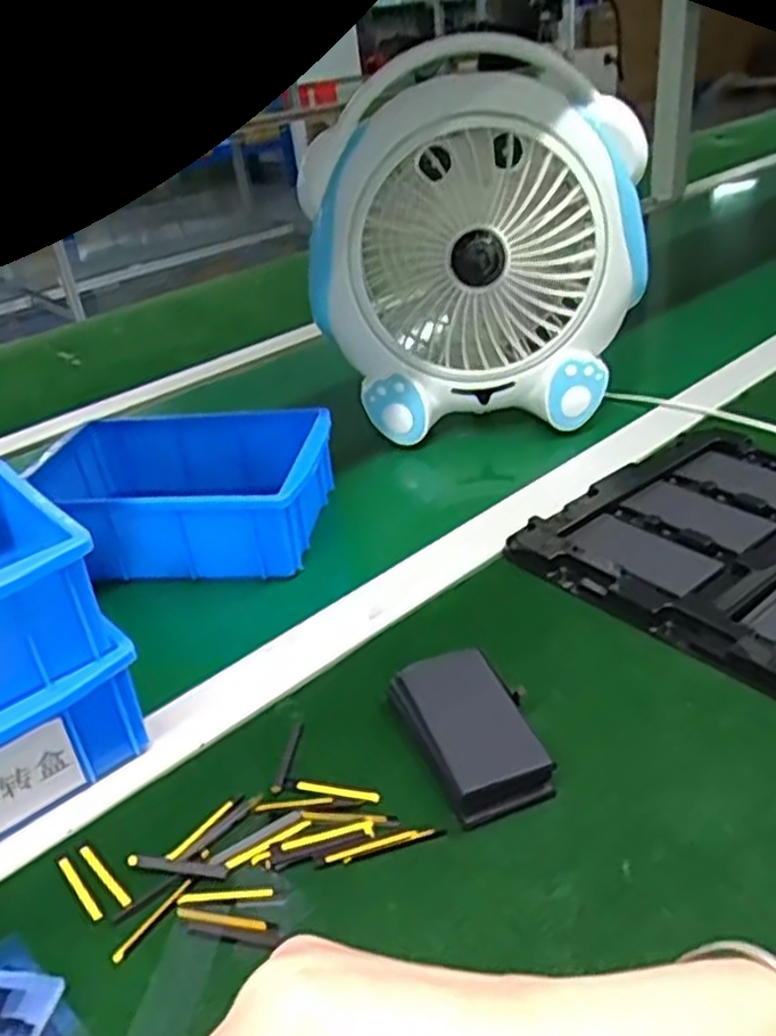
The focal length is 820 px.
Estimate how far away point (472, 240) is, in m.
0.61
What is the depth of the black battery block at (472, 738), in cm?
38.3
